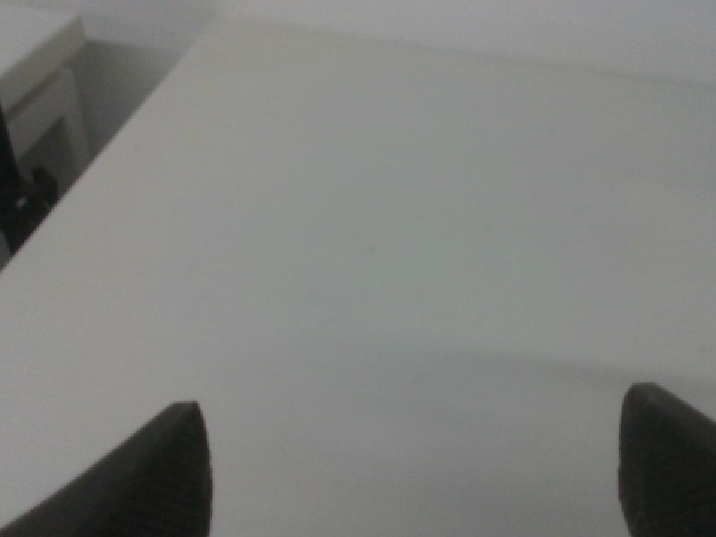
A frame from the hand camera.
- distance from camera to the pale cabinet @ x=24, y=90 in cm? No need to be exact. Say it as you would aloud.
- fifty-two centimetres
- I'd like the distance from the camera to the point at x=211, y=478. I need it in cm. No need to be exact. Say it as you would aloud.
- twelve centimetres
- Which one is less deep in the scene, the point at x=306, y=318 or the point at x=26, y=454?
- the point at x=26, y=454
